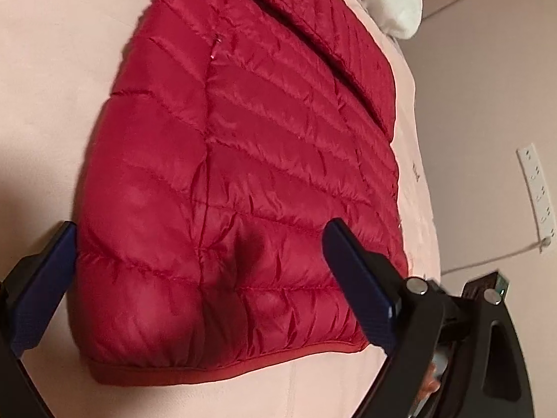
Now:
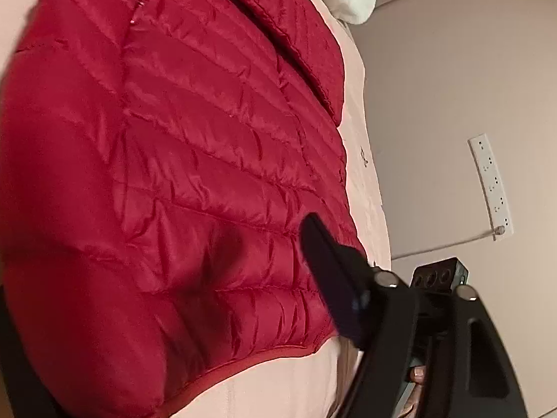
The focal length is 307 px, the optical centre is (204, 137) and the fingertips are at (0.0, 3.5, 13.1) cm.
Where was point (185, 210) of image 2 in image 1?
[262, 221]
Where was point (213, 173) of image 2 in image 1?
[286, 189]
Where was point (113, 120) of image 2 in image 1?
[196, 151]
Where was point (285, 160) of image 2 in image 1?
[345, 176]
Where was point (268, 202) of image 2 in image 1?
[330, 214]
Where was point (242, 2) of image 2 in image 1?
[300, 31]
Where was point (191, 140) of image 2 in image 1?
[268, 160]
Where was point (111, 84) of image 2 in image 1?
[195, 119]
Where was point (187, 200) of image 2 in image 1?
[265, 212]
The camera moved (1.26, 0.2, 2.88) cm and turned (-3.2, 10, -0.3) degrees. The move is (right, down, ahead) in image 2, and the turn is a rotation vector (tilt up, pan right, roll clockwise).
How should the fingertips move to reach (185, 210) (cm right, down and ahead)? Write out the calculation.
In image 1: (262, 221)
Lens distortion: too large to triangulate
Depth by eye: about 12.7 cm
Right of the camera = (x - centre x) * depth / focal length = (185 - 204) * 12.7 / 307 = -0.8 cm
Down from the camera = (y - centre y) * depth / focal length = (210 - 137) * 12.7 / 307 = 3.0 cm
From the fingertips = (right, down, depth) - fingertips = (-0.8, 3.0, 12.7) - (0.0, 3.5, 13.1) = (-0.8, -0.5, -0.4) cm
Between the fingers? yes
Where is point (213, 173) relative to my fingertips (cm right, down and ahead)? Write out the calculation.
In image 1: (286, 189)
Lens distortion: too large to triangulate
Depth by eye: about 14.8 cm
Right of the camera = (x - centre x) * depth / focal length = (213 - 204) * 14.8 / 307 = 0.4 cm
Down from the camera = (y - centre y) * depth / focal length = (173 - 137) * 14.8 / 307 = 1.7 cm
From the fingertips = (right, down, depth) - fingertips = (0.4, 1.7, 14.8) - (0.0, 3.5, 13.1) = (0.4, -1.8, 1.7) cm
Between the fingers? no
